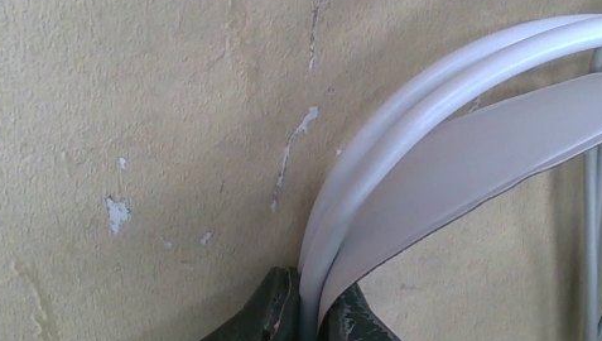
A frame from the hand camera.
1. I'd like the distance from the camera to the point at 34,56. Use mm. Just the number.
126
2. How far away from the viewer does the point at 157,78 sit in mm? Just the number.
135
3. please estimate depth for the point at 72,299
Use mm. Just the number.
136
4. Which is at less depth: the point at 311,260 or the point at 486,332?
point at 311,260
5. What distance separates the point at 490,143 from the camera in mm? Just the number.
110
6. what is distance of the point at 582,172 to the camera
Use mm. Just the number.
187
